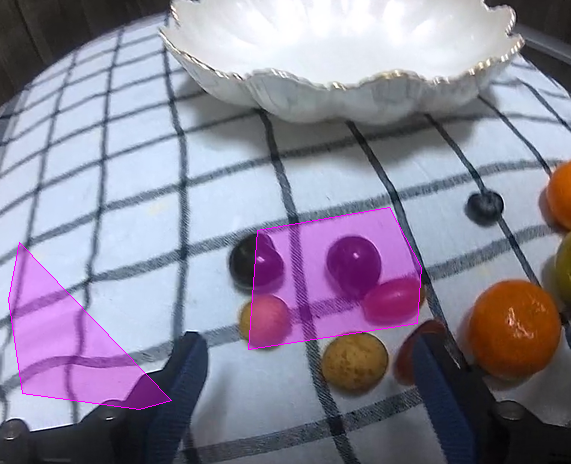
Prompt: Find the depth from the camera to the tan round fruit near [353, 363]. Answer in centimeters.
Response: It's 13.6 cm away.

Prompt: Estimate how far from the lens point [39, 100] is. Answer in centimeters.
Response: That's 32.4 cm.

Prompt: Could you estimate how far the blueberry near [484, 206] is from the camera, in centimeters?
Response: Approximately 18.4 cm.

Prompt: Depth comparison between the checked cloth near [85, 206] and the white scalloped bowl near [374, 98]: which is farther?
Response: Probably the checked cloth.

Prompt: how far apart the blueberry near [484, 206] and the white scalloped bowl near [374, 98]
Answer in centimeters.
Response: Estimated: 8.5 cm.

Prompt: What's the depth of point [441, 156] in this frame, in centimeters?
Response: It's roughly 22.5 cm from the lens.

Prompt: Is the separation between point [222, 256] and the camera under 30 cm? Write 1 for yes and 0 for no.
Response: 1

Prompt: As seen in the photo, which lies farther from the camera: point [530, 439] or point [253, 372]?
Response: Looks like point [253, 372].

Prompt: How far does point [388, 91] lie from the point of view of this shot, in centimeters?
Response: Approximately 17.6 cm.

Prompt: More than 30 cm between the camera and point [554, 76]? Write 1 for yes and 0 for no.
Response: 1

